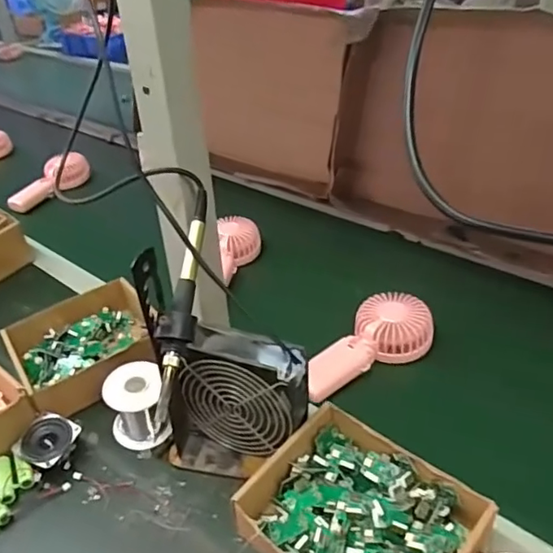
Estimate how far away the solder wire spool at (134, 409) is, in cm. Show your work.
Endpoints: (127, 362), (145, 450)
Real size ~ 9.3 cm
Apparent size = sqrt((145 - 127)**2 + (450 - 362)**2) = 90 px
Focal length ~ 560 px
Depth = focal length * real size / apparent size = 560 * 9.3 / 90 = 57.9 cm
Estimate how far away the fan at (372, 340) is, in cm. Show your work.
Endpoints: (308, 368), (431, 313)
Real size ~ 15.5 cm
Apparent size = sqrt((431 - 308)**2 + (368 - 313)**2) = 135 px
Depth = focal length * real size / apparent size = 560 * 15.5 / 135 = 64.3 cm
